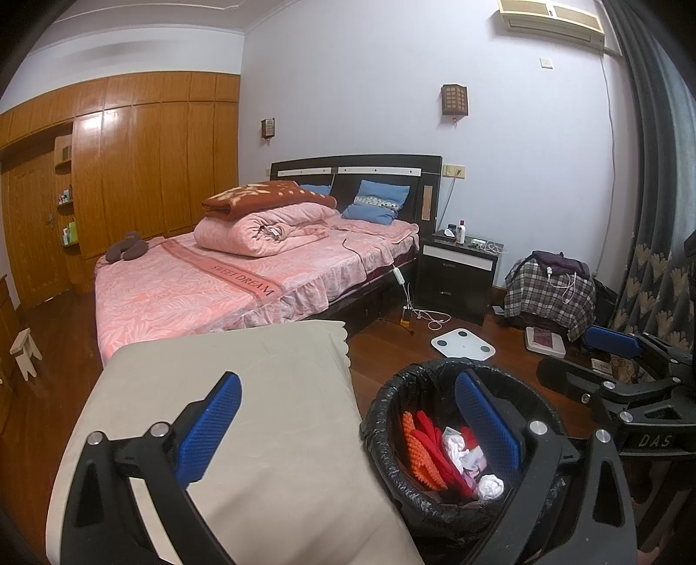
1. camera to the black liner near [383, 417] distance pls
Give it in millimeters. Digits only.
341
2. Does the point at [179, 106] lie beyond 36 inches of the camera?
Yes.
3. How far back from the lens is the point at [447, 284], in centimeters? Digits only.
158.2
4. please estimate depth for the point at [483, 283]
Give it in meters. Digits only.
1.433
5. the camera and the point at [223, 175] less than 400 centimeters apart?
Yes.
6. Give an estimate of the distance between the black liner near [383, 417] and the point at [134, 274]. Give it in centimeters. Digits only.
144.7
